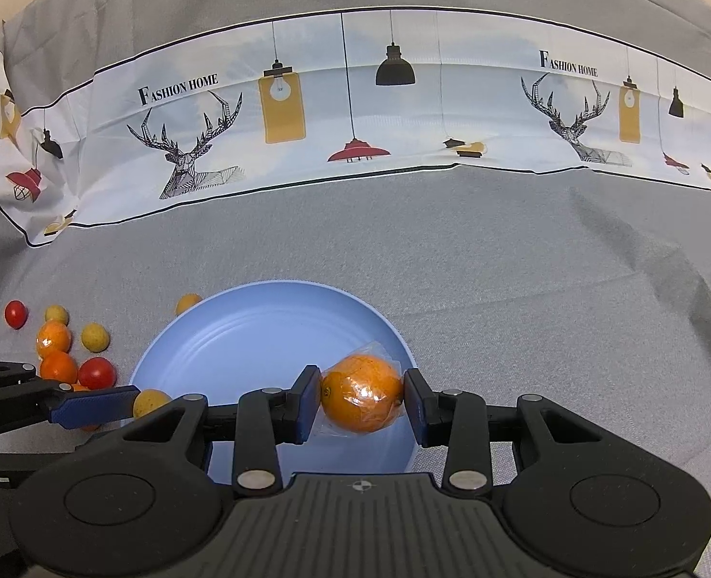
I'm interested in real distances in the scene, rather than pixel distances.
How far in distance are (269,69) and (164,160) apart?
20.9 cm

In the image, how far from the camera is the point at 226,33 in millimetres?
389

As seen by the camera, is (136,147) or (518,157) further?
(136,147)

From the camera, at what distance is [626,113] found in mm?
460

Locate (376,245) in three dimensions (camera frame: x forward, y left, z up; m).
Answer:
(0.326, -0.019, 0.040)

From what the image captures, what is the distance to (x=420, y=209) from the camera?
35.9 centimetres

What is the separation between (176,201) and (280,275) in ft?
0.709

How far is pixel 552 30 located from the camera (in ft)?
1.289

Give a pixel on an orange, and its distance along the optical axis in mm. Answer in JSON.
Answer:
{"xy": [363, 392], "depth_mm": 124}

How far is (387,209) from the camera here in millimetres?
361

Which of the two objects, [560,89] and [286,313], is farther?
[560,89]

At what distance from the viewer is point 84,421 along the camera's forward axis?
0.133 metres

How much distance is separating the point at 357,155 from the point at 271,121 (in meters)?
0.147

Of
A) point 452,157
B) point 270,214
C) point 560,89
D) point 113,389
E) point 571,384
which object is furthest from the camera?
point 560,89

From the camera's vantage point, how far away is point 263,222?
0.363m

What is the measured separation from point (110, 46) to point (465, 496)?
0.635 m

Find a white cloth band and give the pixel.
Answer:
[366,112]

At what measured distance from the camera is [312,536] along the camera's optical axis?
0.145 feet

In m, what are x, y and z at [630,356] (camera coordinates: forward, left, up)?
(0.225, -0.222, -0.055)
